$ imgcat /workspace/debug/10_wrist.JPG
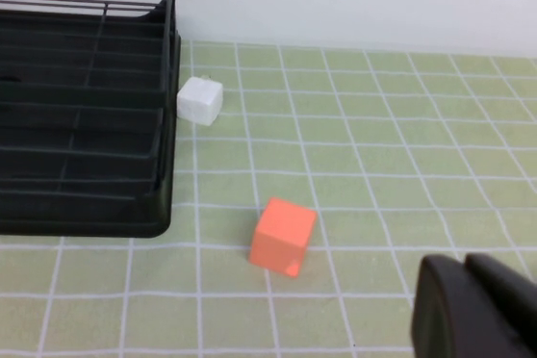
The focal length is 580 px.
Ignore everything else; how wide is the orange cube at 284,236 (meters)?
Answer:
0.036 metres
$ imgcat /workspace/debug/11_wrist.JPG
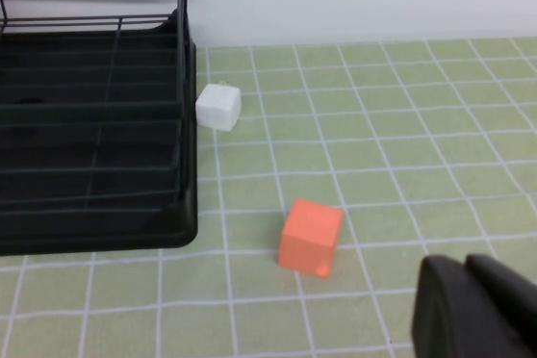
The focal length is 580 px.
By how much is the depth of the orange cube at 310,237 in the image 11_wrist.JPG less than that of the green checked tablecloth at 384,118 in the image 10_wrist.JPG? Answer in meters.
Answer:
0.155 metres
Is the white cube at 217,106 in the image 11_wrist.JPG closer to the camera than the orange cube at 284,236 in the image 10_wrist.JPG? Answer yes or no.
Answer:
no
